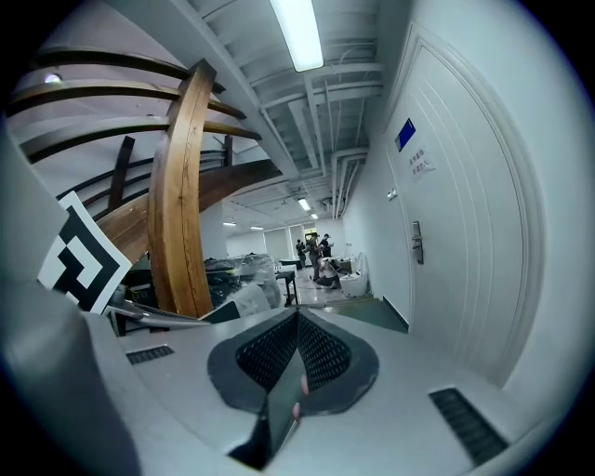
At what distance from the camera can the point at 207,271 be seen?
2.953ft

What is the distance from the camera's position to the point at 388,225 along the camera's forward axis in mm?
1512

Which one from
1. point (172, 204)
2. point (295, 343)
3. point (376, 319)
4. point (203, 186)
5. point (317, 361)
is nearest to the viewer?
point (317, 361)

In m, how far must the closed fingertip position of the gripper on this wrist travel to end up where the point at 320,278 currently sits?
3.980

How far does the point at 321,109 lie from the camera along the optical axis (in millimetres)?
1169

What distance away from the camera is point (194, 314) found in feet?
1.231

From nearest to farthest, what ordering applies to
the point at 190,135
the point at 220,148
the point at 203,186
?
1. the point at 190,135
2. the point at 203,186
3. the point at 220,148

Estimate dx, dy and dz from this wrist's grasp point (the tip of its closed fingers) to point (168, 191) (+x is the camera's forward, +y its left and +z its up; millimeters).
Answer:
(246, 413, 208)

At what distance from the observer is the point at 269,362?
7.2cm

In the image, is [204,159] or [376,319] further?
[204,159]

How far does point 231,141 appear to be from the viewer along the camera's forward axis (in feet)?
9.125

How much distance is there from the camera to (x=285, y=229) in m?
4.844

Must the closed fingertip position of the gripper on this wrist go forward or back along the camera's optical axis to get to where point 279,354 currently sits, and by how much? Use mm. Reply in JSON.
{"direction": "back", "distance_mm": 25}

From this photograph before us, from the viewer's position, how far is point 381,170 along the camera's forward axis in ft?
4.484

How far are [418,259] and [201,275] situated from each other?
1407mm

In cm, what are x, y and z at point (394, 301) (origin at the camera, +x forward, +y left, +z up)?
(150.6, -125.4, -81.8)

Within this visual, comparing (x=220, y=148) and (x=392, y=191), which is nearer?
(x=392, y=191)

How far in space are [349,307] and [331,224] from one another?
302.9cm

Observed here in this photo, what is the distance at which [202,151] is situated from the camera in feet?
6.832

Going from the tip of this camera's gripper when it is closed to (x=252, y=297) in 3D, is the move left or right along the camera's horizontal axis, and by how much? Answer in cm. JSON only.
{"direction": "left", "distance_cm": 7.5}

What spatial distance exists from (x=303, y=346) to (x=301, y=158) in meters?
2.606

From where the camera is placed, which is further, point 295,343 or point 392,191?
point 392,191

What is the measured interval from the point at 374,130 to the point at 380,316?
2.271m

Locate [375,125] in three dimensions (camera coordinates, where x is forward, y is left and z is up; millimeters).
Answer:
(1151, -834, 1200)

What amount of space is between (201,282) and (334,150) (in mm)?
2025

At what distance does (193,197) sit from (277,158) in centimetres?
165.0

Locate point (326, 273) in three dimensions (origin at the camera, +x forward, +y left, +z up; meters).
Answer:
(3.800, -0.827, -0.994)
